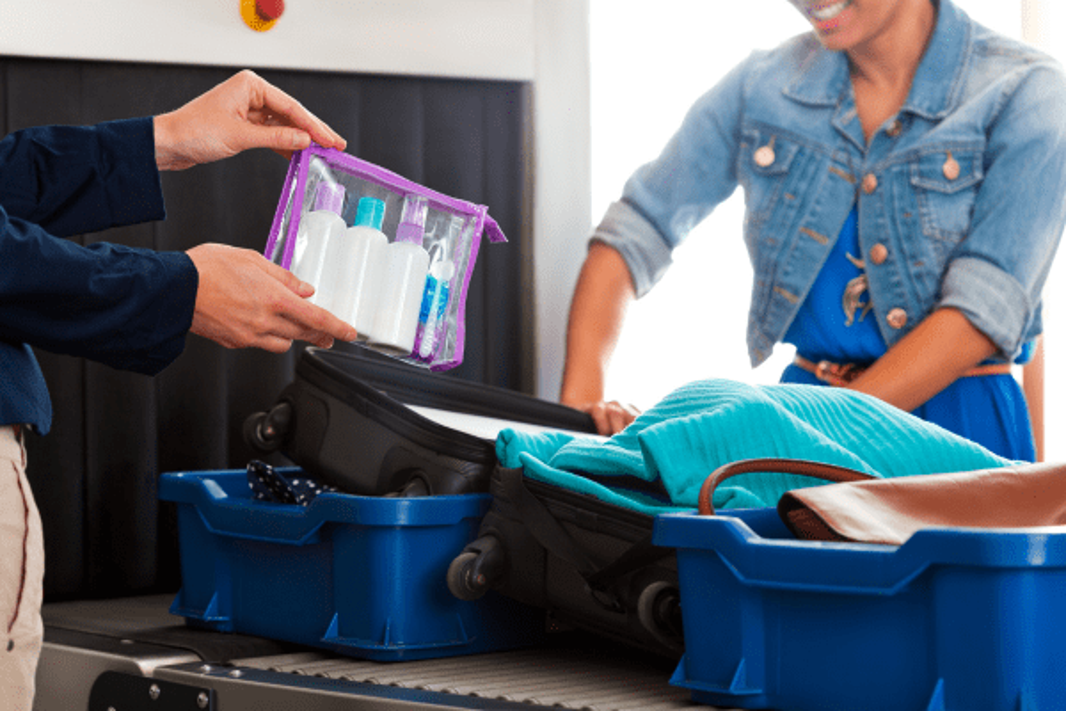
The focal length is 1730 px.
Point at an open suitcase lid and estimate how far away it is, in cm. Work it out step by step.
Pixel: (443, 393)
Endpoints: (301, 358), (592, 429)
Size in pixels = √((592 − 301)² + (429 − 358)²) = 300 px
Physical size ≈ 34.9 cm
Depth = focal length × physical size / size in pixels = 1730 × 34.9 / 300 = 201.3 cm
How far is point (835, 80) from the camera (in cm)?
218.9
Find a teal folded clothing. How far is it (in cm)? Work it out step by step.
Pixel: (741, 434)
Endpoints: (500, 459), (1011, 463)
Size in pixels = √((1011 − 500)² + (463 − 459)²) = 511 px
Physical size ≈ 45.9 cm
Depth = focal length × physical size / size in pixels = 1730 × 45.9 / 511 = 155.4 cm
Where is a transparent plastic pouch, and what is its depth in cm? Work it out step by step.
Pixel: (381, 253)
Endpoints: (288, 171), (464, 326)
Size in pixels = √((464 − 288)² + (326 − 171)²) = 235 px
Physical size ≈ 22.4 cm
Depth = focal length × physical size / size in pixels = 1730 × 22.4 / 235 = 164.9 cm
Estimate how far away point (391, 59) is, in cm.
233.9
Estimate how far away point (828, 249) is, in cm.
213.8
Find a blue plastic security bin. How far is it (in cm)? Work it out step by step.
Pixel: (338, 569)
Endpoints: (178, 534), (540, 612)
Size in pixels = √((540 − 178)² + (612 − 534)²) = 370 px
Physical size ≈ 36.4 cm
Depth = focal length × physical size / size in pixels = 1730 × 36.4 / 370 = 170.2 cm
